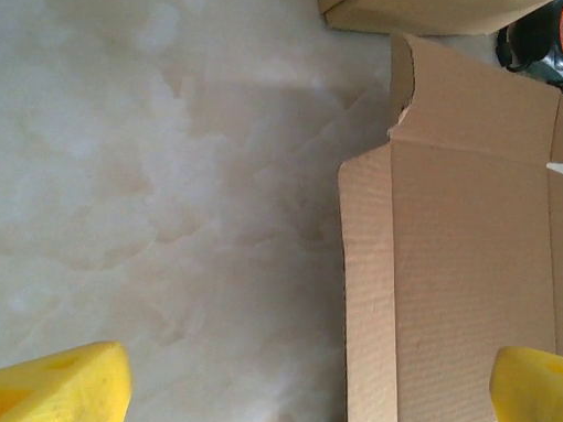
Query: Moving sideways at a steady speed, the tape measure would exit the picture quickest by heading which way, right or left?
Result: right
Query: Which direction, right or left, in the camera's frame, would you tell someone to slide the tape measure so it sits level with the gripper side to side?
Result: left
